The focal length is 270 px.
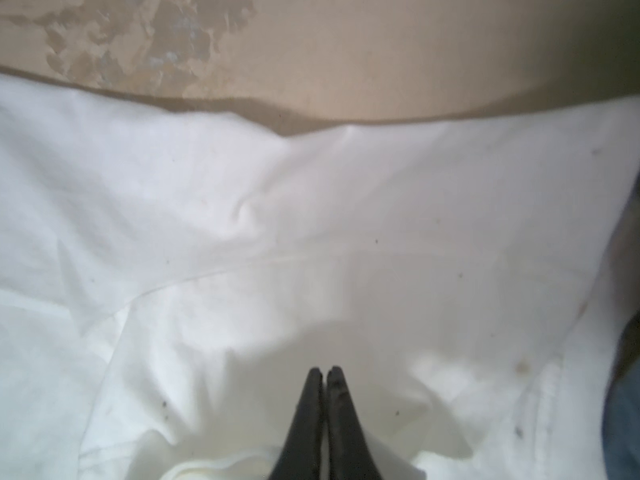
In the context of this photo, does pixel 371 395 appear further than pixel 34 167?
No

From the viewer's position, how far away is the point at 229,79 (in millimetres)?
151

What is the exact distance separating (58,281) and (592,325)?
0.275m

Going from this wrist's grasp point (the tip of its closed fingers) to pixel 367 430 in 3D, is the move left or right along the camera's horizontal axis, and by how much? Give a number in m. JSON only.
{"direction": "right", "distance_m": 0.022}

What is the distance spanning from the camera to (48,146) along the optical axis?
0.496 feet

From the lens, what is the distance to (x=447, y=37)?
0.463 feet

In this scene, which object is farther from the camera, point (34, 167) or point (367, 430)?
point (34, 167)

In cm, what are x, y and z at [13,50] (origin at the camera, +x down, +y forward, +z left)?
(-10.7, 16.5, 18.4)

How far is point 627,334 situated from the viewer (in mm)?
125

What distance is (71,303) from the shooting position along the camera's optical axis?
0.142 meters

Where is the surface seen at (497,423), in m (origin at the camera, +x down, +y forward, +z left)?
(0.081, 0.126, -0.084)

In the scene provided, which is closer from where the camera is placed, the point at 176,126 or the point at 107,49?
the point at 176,126

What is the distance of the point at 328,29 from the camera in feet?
0.483

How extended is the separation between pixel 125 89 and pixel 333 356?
180 millimetres

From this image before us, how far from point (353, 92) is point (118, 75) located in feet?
0.445

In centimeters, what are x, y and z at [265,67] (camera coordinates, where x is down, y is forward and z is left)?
(-9.0, 14.9, 3.0)

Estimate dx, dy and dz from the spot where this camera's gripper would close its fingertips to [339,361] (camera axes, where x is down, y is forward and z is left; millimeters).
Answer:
(6, 37, -9)

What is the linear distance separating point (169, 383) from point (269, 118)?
137 mm

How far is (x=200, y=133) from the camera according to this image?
130mm

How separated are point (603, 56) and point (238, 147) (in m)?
0.188

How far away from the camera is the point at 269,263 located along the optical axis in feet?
0.434

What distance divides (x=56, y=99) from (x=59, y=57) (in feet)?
0.100

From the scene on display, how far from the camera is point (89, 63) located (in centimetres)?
16.0

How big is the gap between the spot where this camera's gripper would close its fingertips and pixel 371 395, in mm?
47

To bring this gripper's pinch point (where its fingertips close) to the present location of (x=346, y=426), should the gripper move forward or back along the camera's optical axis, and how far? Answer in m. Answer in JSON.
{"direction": "back", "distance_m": 0.025}
